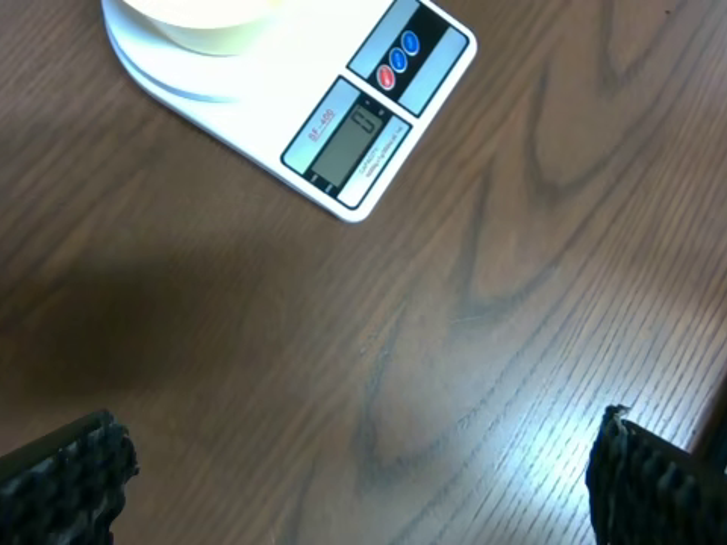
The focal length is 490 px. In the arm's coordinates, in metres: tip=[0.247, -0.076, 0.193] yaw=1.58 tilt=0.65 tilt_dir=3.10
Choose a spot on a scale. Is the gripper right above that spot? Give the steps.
Scale: at (361, 129)
Spot straight below the gripper: (350, 394)
Error right in the image ~ 0.004 m
Error up in the image ~ 0.159 m
Image right, in the arm's axes = (cos(yaw), sin(yaw)) = (cos(1.58), sin(1.58)) = (-0.009, 1.000)
Image up, in the arm's axes = (-sin(yaw), cos(yaw)) = (-1.000, -0.009)
Move = error right * image right + error up * image up = 0.004 * (-0.009, 1.000) + 0.159 * (-1.000, -0.009) = (-0.159, 0.003) m
New position = tip + move = (0.247, -0.076) + (-0.159, 0.003) = (0.088, -0.073) m
Length of the move = sqrt((-0.159)**2 + 0.003**2) = 0.159 m
Lined up (within 0.02 m)? 0.159 >= 0.02, so no
